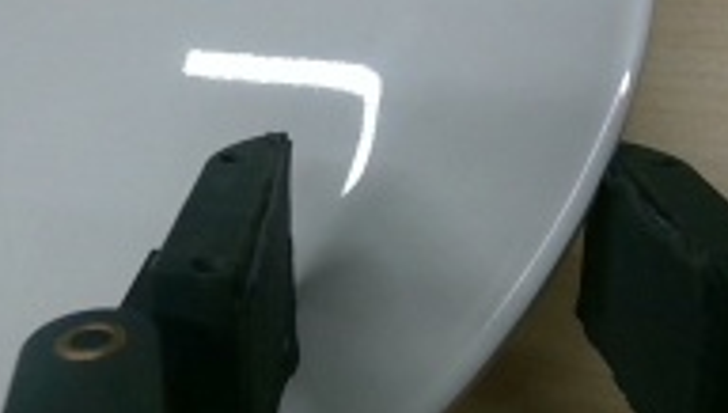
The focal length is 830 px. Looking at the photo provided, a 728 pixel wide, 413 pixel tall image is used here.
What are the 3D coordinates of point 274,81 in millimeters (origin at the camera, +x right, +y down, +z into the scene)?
(-14, -20, 133)

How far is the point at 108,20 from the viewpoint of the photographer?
0.159 metres

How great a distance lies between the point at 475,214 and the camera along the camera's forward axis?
9.7 centimetres

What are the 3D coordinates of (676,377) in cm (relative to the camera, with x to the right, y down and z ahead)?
(2.9, 1.6, 7.7)

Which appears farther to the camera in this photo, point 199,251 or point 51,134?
point 51,134

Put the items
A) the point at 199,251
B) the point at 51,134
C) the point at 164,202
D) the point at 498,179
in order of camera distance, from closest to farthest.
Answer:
1. the point at 199,251
2. the point at 498,179
3. the point at 164,202
4. the point at 51,134

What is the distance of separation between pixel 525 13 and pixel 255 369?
60 millimetres

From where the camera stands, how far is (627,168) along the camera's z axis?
9.0 cm

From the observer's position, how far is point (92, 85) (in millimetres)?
152

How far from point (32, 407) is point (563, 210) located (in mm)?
57

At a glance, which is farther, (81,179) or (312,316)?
(81,179)

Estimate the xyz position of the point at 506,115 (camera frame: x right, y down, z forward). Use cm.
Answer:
(1.7, -1.1, 10.1)

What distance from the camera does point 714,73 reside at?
14.0 cm

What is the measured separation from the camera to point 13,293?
0.131m

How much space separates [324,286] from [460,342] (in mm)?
20

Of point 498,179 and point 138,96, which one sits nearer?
point 498,179

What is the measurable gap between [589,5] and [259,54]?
6.1cm

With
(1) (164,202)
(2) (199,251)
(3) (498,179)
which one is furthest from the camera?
(1) (164,202)

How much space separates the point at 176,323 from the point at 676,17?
0.375 feet

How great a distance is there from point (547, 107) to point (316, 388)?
0.138ft

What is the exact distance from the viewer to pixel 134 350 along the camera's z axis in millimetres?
66

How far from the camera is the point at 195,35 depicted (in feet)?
0.488

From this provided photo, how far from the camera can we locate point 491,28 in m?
0.110
